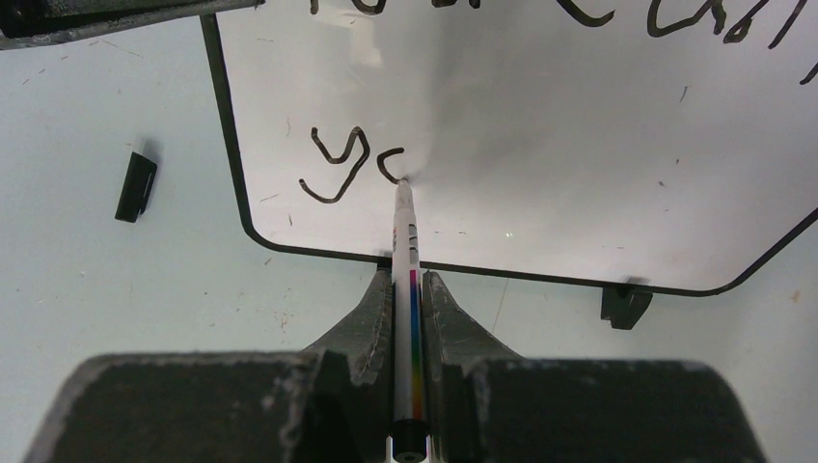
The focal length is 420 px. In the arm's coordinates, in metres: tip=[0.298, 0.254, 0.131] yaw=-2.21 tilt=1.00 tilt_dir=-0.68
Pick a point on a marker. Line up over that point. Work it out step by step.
Marker: pixel (410, 428)
Where the gripper would land: (411, 281)
Gap right in the image ~ -0.004 m
Gap up in the image ~ -0.030 m
Image right, in the arm's axes = (cos(yaw), sin(yaw)) = (cos(-2.21), sin(-2.21)) = (-0.597, -0.803)
Image up, in the arm's axes = (-sin(yaw), cos(yaw)) = (0.803, -0.597)
Move = gap right * image right + gap up * image up = -0.004 * (-0.597, -0.803) + (-0.030) * (0.803, -0.597) = (-0.022, 0.021) m
New position = tip + move = (0.298, 0.254) + (-0.022, 0.021) = (0.276, 0.275) m
Distance to move = sqrt((-0.022)**2 + 0.021**2) = 0.030 m
Lined up to begin with (within 0.02 m)? 0.030 >= 0.02, so no
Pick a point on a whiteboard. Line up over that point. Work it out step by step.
Whiteboard: pixel (606, 134)
Where the gripper would land: (411, 281)
Gap right in the image ~ 0.087 m
Gap up in the image ~ 0.064 m
Image right, in the arm's axes = (cos(yaw), sin(yaw)) = (cos(-2.21), sin(-2.21)) = (-0.597, -0.803)
Image up, in the arm's axes = (-sin(yaw), cos(yaw)) = (0.803, -0.597)
Move = gap right * image right + gap up * image up = 0.087 * (-0.597, -0.803) + 0.064 * (0.803, -0.597) = (-0.001, -0.108) m
New position = tip + move = (0.298, 0.254) + (-0.001, -0.108) = (0.297, 0.146) m
Distance to move = sqrt((-0.001)**2 + (-0.108)**2) = 0.108 m
Lined up to begin with (within 0.02 m)? 0.108 >= 0.02, so no
